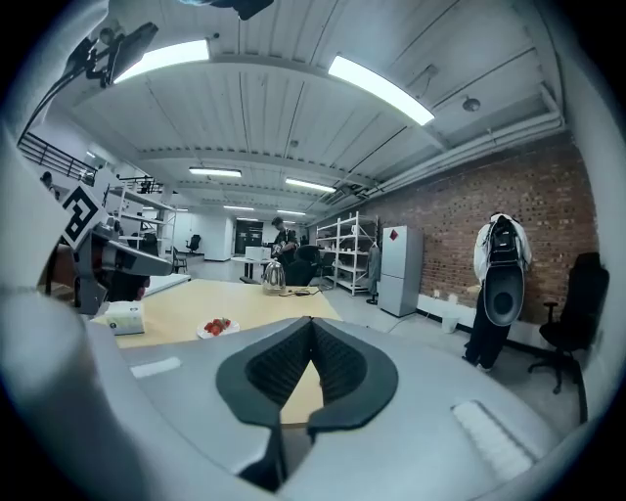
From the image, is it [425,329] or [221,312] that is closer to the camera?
[221,312]

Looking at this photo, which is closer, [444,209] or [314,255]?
[314,255]

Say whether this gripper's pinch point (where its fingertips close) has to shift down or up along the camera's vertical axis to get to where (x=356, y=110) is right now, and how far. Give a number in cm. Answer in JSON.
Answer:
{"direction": "up", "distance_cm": 180.0}

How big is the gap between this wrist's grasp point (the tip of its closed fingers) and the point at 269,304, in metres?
0.726

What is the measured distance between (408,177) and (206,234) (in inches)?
249.64

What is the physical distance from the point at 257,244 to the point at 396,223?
4422mm

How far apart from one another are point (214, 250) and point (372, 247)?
5293 millimetres

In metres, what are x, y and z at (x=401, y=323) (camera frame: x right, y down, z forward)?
(1.345, 1.191, 1.916)

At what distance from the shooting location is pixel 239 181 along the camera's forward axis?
3.884 m

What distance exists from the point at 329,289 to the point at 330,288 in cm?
10.1

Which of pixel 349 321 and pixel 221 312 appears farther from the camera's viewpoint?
pixel 349 321

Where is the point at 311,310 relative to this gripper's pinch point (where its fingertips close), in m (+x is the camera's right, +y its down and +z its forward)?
(-0.002, 0.280, 0.613)

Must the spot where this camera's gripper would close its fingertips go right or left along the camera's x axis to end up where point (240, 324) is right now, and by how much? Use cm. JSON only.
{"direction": "left", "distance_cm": 28.1}

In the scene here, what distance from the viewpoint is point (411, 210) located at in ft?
8.508

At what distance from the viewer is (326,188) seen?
3.276 metres

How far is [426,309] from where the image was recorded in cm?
208.4

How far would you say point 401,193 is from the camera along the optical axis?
2.831 m

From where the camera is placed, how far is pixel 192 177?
3.389 m

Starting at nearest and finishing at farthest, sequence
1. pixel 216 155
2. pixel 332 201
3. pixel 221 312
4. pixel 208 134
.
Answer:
pixel 221 312 → pixel 208 134 → pixel 216 155 → pixel 332 201

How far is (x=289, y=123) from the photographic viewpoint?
182.1 cm

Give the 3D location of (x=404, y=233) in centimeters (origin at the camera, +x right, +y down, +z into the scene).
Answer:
(144.6, -19.2, 213.5)

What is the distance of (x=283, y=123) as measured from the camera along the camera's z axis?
1812 millimetres

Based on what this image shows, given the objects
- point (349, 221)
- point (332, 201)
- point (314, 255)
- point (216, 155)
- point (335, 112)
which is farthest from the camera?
point (332, 201)

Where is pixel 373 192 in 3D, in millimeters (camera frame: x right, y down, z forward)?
(1407, -1254, 3242)

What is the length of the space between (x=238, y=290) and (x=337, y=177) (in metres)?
3.006

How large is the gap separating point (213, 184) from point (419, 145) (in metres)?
5.268

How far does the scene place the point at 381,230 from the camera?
11.015 feet
